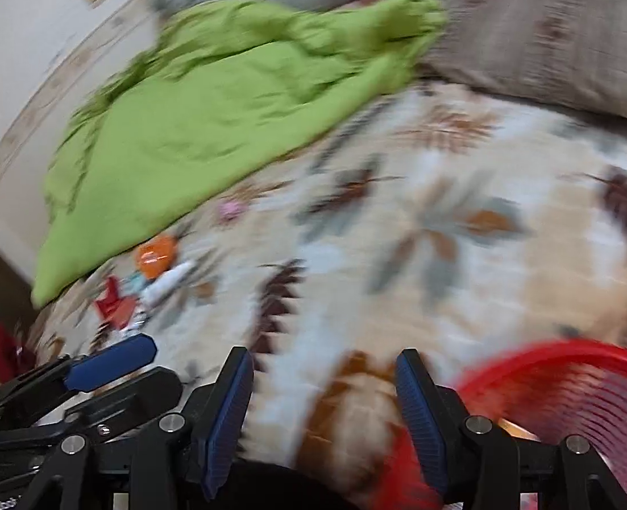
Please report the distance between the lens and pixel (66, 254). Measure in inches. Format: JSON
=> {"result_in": 29.4}
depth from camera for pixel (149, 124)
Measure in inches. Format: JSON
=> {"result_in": 29.4}
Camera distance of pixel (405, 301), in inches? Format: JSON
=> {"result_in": 10.7}
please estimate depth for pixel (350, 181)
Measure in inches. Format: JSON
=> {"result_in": 18.1}
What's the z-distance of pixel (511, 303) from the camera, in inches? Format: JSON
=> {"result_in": 8.8}
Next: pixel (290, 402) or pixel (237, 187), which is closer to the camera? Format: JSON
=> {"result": "pixel (290, 402)"}
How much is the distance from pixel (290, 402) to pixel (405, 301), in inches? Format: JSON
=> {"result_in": 4.9}
